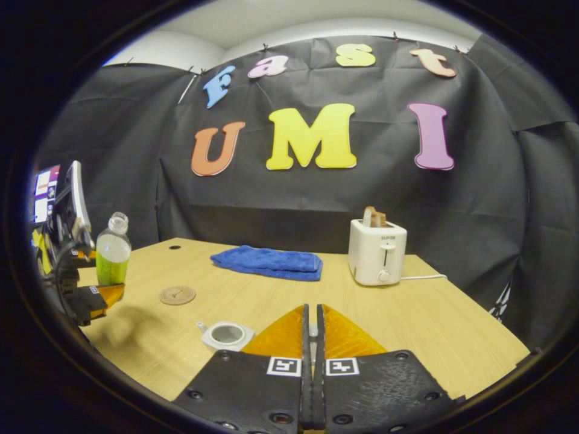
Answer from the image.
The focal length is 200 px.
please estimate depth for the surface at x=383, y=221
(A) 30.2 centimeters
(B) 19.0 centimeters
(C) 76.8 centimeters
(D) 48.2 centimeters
(D)

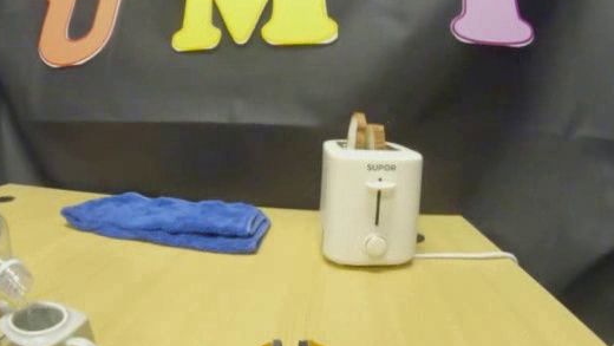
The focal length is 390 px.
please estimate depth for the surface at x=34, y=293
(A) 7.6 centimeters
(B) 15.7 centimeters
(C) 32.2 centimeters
(C)

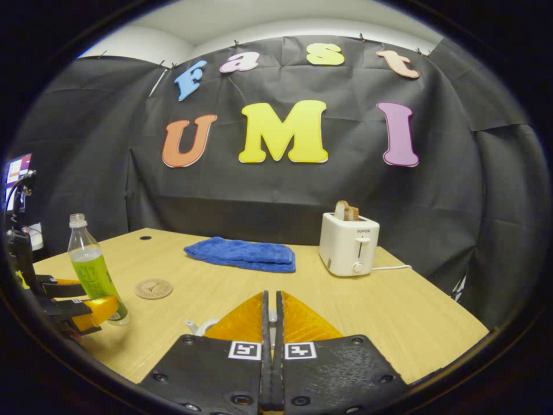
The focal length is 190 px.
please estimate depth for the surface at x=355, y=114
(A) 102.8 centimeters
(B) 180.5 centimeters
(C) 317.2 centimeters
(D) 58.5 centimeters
(D)

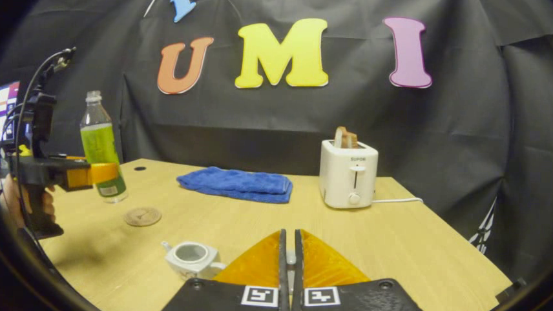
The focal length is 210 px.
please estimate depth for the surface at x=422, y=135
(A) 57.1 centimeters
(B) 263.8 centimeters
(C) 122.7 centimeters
(A)

